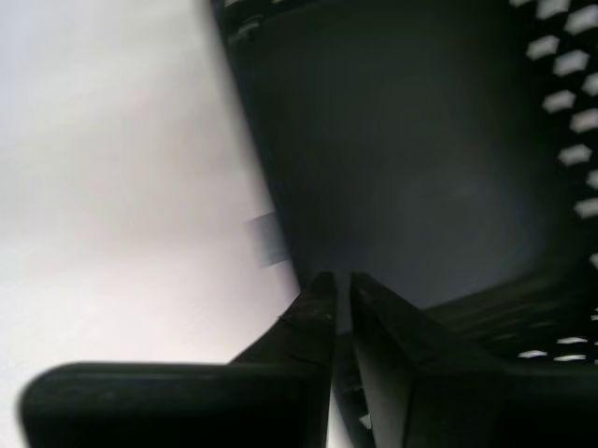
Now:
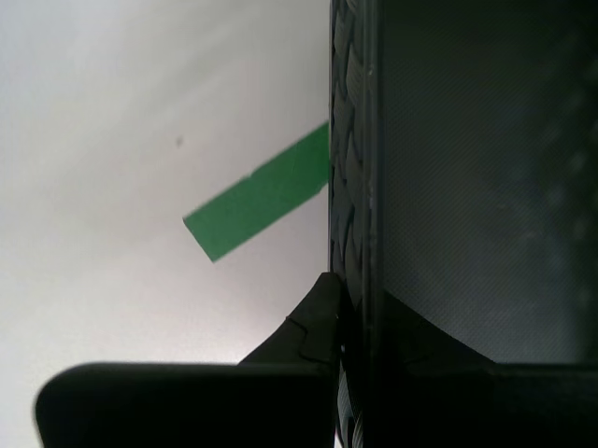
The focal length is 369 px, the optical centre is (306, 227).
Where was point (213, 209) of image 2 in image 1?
out of view
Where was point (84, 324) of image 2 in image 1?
out of view
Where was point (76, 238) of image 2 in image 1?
out of view
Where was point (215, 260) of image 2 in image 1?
out of view
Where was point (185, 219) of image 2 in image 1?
out of view
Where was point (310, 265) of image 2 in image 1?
out of view
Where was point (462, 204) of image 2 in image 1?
out of view
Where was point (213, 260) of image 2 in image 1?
out of view
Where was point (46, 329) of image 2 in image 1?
out of view
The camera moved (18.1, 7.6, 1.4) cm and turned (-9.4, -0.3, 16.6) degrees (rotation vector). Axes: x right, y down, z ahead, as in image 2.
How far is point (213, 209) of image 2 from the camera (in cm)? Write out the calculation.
Match in image 1: out of view, so can't triangulate
Estimated depth ≈ 18.1 cm
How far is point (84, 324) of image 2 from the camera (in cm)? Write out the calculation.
Match in image 1: out of view, so can't triangulate
Estimated depth ≈ 18.9 cm
